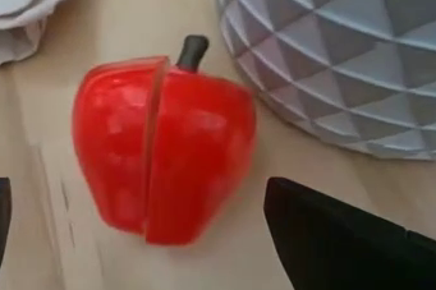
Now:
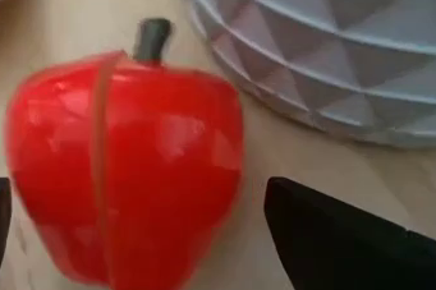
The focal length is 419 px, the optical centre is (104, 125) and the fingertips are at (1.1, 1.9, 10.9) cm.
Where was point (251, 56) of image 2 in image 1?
[267, 73]
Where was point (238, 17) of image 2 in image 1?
[261, 42]
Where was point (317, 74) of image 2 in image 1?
[315, 93]
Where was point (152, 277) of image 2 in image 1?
[174, 227]
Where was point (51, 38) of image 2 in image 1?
[102, 34]
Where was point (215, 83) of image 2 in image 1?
[238, 91]
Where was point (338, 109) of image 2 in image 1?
[329, 121]
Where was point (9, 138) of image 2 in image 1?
[76, 118]
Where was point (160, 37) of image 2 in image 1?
[199, 52]
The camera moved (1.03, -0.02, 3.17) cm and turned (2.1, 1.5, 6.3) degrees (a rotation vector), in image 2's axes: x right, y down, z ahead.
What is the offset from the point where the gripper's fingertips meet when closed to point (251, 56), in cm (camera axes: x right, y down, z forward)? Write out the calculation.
In image 1: (267, 73)
Lens distortion: small
Corrected for the turn = (267, 73) rotated by (-2.1, -1.5, -6.3) degrees = (248, 72)
Shift in y = 72 − 56 = 16 px
Pixels from centre = 72 − 125 = -53 px
Depth = (focal length × move down − pixels from centre × move ahead) / shift = (419 × (-0.02) − (-53) × 3.17) / 16 = (-8.38 − (-168.01)) / 16 = 159.63 / 16 = 10.0 cm
Right of the camera = (x − centre x) × depth / focal length = (251 − 104) × 10.0 / 419 = 3.5 cm
Down from the camera = (y − centre y) × depth / focal length = (56 − 125) × 10.0 / 419 = -1.6 cm
Offset = (right, down, depth) − fingertips = (3.5, -1.6, 10.0) − (1.1, 1.9, 10.9) = (2.4, -3.5, -0.9) cm
Between the fingers? no
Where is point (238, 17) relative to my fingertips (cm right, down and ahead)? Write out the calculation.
In image 1: (261, 42)
Lens distortion: small
Corrected for the turn = (261, 42) rotated by (-2.1, -1.5, -6.3) degrees = (239, 43)
Shift in y = 43 − 17 = 26 px
Pixels from centre = 43 − 125 = -82 px
Depth = (focal length × move down − pixels from centre × move ahead) / shift = (419 × (-0.02) − (-82) × 3.17) / 26 = (-8.38 − (-259.94)) / 26 = 251.56 / 26 = 9.7 cm
Right of the camera = (x − centre x) × depth / focal length = (238 − 104) × 9.7 / 419 = 3.1 cm
Down from the camera = (y − centre y) × depth / focal length = (17 − 125) × 9.7 / 419 = -2.5 cm
Offset = (right, down, depth) − fingertips = (3.1, -2.5, 9.7) − (1.1, 1.9, 10.9) = (2.0, -4.4, -1.2) cm
Between the fingers? no
